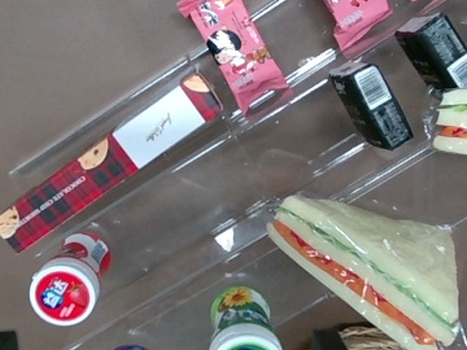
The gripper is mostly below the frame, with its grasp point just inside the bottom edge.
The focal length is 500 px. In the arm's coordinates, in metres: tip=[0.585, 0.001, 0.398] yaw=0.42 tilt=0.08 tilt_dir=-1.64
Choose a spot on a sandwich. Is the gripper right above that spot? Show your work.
Sandwich: pixel (387, 266)
Spot straight below the gripper: (208, 138)
Offset right in the image: about 0.129 m
Offset up in the image: about -0.059 m
Image right, in the arm's axes = (cos(yaw), sin(yaw)) = (cos(0.42), sin(0.42)) = (0.913, 0.408)
Image up, in the arm's axes = (-sin(yaw), cos(yaw)) = (-0.408, 0.913)
Move = offset right * image right + offset up * image up = 0.129 * (0.913, 0.408) + (-0.059) * (-0.408, 0.913) = (0.142, -0.001) m
New position = tip + move = (0.585, 0.001) + (0.142, -0.001) = (0.727, 0.000) m
Distance to move = sqrt(0.142^2 + (-0.001)^2) = 0.142 m
Lined up (within 0.02 m)? 0.142 >= 0.02, so no
